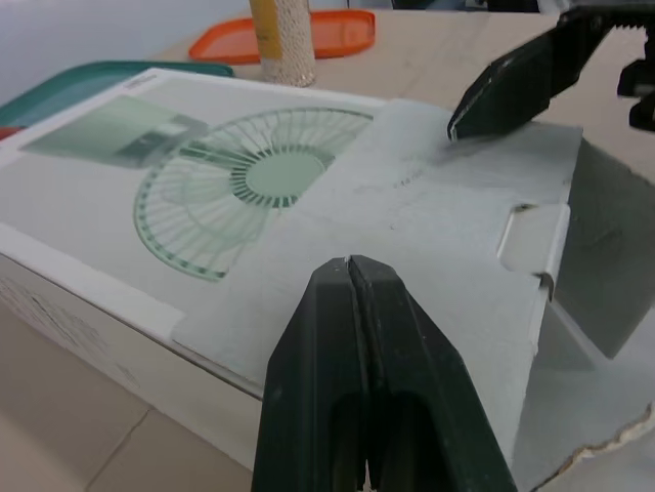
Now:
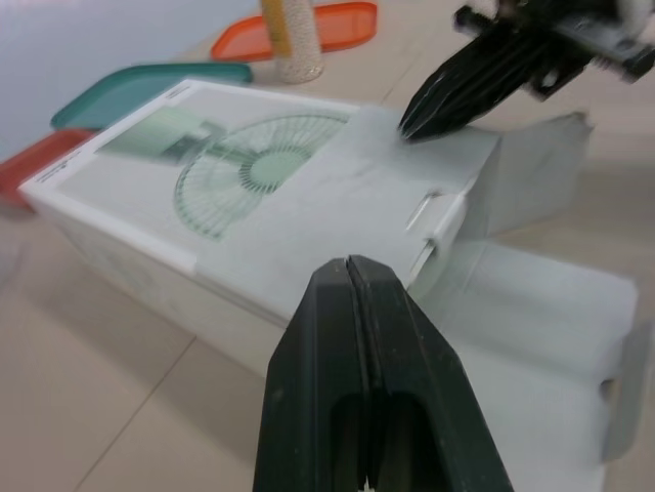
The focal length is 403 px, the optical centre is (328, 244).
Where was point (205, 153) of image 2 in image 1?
[179, 152]
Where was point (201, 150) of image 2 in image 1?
[173, 148]
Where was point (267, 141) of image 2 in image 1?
[266, 139]
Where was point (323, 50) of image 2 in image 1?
[317, 56]
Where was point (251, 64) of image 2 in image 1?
[234, 66]
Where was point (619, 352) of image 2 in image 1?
out of view
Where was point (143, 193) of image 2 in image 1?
[87, 204]
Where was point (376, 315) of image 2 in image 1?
on the gripper
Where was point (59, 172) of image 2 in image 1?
out of view
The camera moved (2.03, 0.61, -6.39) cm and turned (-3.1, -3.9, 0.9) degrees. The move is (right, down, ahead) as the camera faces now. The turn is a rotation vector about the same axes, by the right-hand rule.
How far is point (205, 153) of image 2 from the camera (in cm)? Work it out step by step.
Same point in image 1: (179, 152)
Lens distortion: small
Corrected for the turn = (179, 152) rotated by (3.1, 3.9, -0.9) degrees = (206, 133)
Disparity in y = 133 - 153 = -20 px
Pixels from centre = 133 - 244 = -111 px
Depth = (focal length × move down - pixels from centre × move ahead) / disparity = (403 × 0.61 - (-111) × (-6.39)) / (-20) = (245.83 - 709.29) / (-20) = -463.46 / (-20) = 23.2 cm
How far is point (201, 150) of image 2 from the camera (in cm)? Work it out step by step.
Same point in image 1: (173, 148)
Lens distortion: small
Corrected for the turn = (173, 148) rotated by (3.1, 3.9, -0.9) degrees = (200, 129)
Disparity in y = 129 - 150 = -21 px
Pixels from centre = 129 - 244 = -115 px
Depth = (focal length × move down - pixels from centre × move ahead) / disparity = (403 × 0.61 - (-115) × (-6.39)) / (-21) = (245.83 - 734.85) / (-21) = -489.02 / (-21) = 23.3 cm
